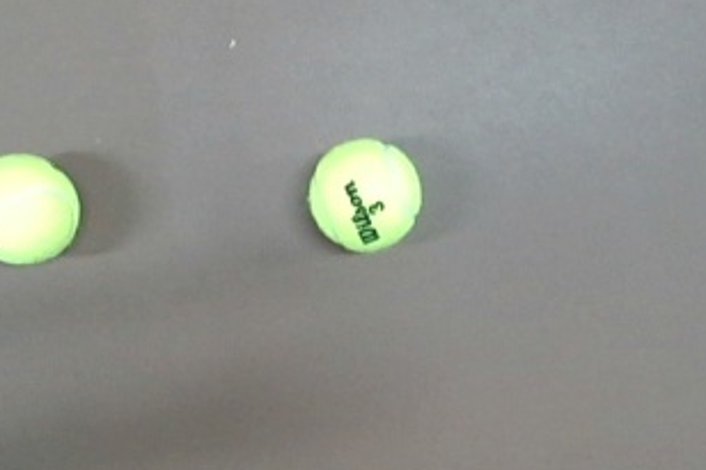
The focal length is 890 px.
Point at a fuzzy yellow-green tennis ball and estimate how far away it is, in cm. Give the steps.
Pixel: (19, 205)
Endpoints: (21, 154), (21, 264)
Apparent size = 264 - 154 = 110 px
Physical size ~ 6.6 cm
Depth = focal length * physical size / apparent size = 890 * 6.6 / 110 = 53.4 cm
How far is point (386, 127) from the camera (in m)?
0.574
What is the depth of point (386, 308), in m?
0.587
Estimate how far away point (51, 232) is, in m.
0.530
